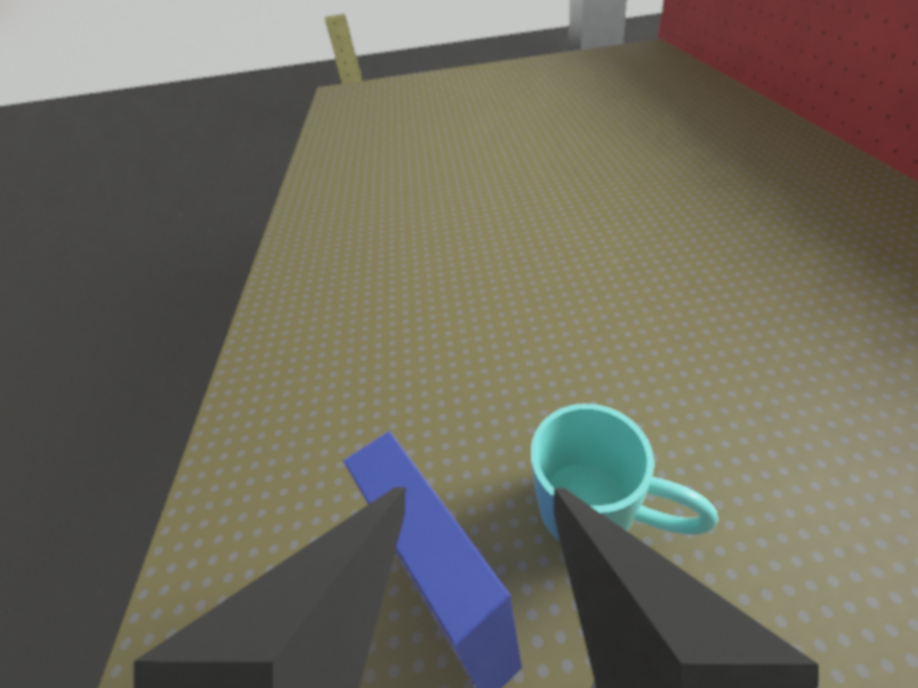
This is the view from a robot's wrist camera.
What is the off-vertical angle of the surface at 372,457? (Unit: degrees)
Roughly 90°

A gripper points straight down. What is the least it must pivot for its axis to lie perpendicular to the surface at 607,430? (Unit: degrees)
Roughly 88°

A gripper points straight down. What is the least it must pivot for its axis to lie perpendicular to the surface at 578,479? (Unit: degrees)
Roughly 0°

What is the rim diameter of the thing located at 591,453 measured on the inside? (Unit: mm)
Roughly 67 mm

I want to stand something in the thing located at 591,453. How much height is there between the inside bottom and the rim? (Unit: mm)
Roughly 66 mm

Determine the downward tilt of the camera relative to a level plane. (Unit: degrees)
Roughly 46°

